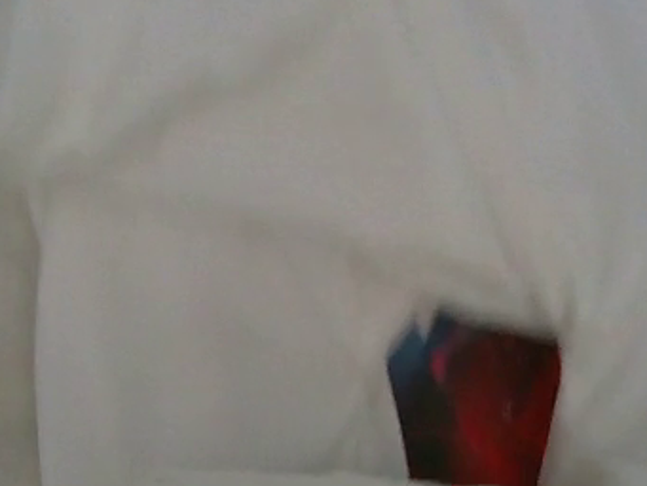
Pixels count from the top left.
the surface at (623, 73) or the surface at (141, 268) farther away:
The surface at (623, 73).
closest between the surface at (469, 16) and the surface at (40, 78):
The surface at (40, 78).
the surface at (287, 414) distance to camera:
19.0 cm.
nearer of the surface at (23, 424) and the surface at (429, 190):
The surface at (23, 424).
spatial distance the surface at (623, 73) to the surface at (40, 78):
15.9 cm.
